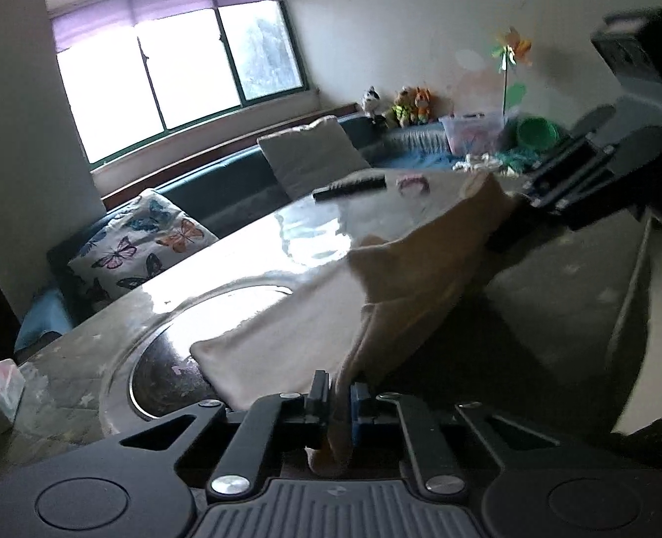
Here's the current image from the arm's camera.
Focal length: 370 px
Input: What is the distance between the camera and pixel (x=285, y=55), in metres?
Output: 2.940 metres from the camera.
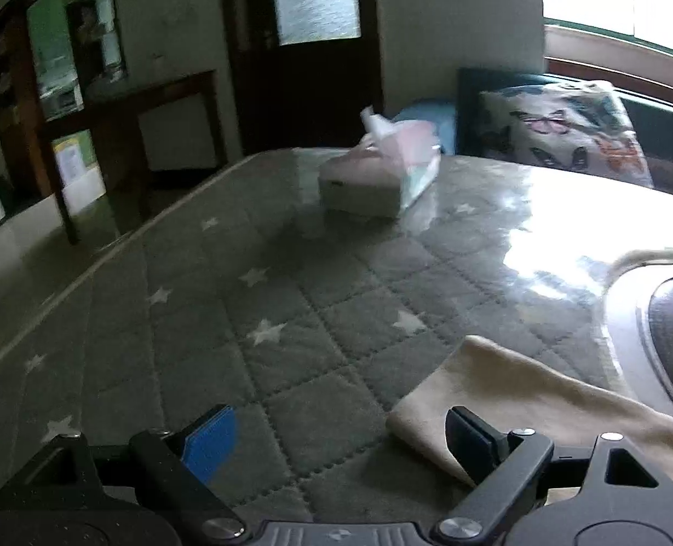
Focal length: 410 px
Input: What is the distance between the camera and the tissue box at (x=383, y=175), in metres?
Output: 0.352 metres from the camera.
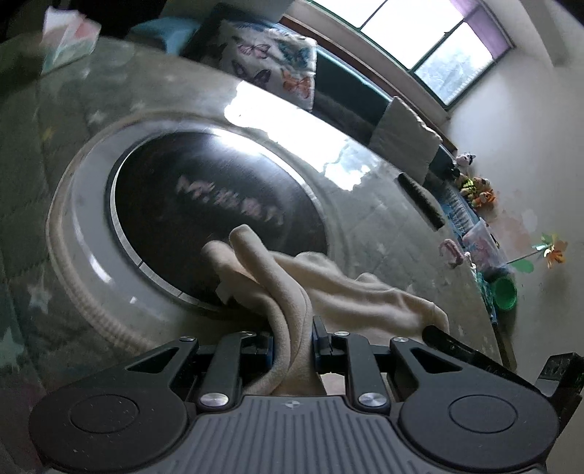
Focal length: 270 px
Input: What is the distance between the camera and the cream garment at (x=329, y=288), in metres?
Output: 0.214 metres from the camera.
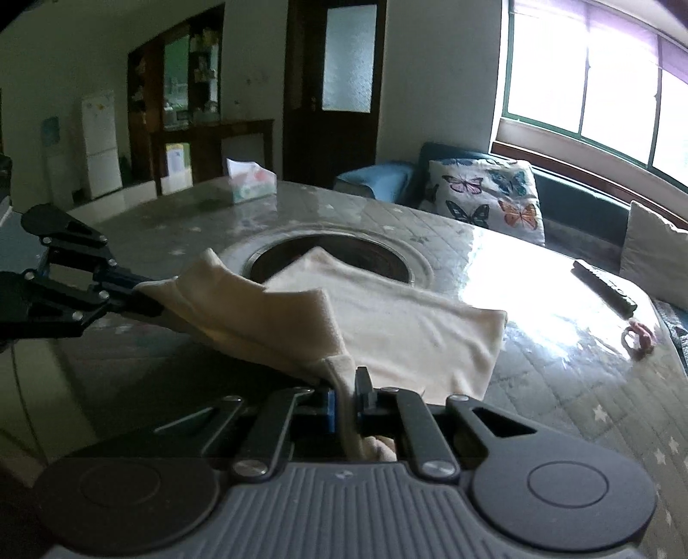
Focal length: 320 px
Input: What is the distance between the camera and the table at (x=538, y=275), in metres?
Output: 0.478 metres from the camera.
